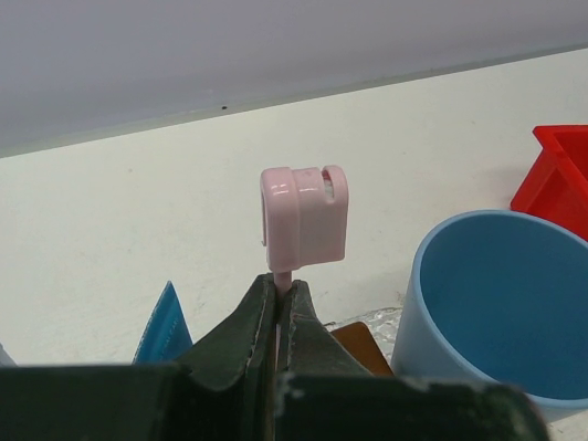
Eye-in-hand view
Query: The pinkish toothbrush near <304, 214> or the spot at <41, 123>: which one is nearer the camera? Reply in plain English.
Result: The closer one is the pinkish toothbrush near <304, 214>.
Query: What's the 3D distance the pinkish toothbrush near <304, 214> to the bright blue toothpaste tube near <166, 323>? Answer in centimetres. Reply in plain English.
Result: About 4.8 cm.
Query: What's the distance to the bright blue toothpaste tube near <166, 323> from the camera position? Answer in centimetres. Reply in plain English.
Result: About 11.9 cm from the camera.
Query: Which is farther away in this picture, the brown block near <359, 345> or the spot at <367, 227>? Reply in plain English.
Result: The spot at <367, 227> is more distant.
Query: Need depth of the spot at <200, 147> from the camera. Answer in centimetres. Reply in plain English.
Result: 41.8 cm or so.
